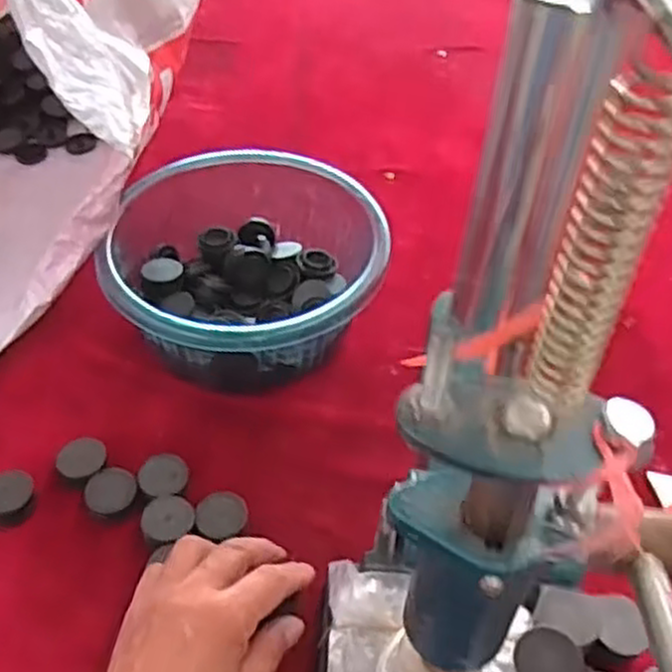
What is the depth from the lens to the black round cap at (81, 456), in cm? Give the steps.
Edge pixels: (55, 459), (107, 459)
Real size across the line of sight ≈ 3.5 cm
Size in the image = 107 - 55 = 52 px
Focal length ≈ 780 px
Depth = focal length × real size / size in the image = 780 × 3.5 / 52 = 52.5 cm
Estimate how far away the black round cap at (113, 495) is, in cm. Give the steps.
Edge pixels: (83, 492), (137, 492)
Real size across the line of sight ≈ 3.5 cm
Size in the image = 137 - 83 = 54 px
Depth = focal length × real size / size in the image = 780 × 3.5 / 54 = 50.6 cm
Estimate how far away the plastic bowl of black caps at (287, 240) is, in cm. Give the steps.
Edge pixels: (93, 259), (389, 259)
Real size across the line of sight ≈ 23.1 cm
Size in the image = 389 - 93 = 296 px
Depth = focal length × real size / size in the image = 780 × 23.1 / 296 = 60.9 cm
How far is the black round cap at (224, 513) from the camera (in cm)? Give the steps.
Edge pixels: (195, 516), (248, 516)
Real size across the line of sight ≈ 3.5 cm
Size in the image = 248 - 195 = 53 px
Depth = focal length × real size / size in the image = 780 × 3.5 / 53 = 51.5 cm
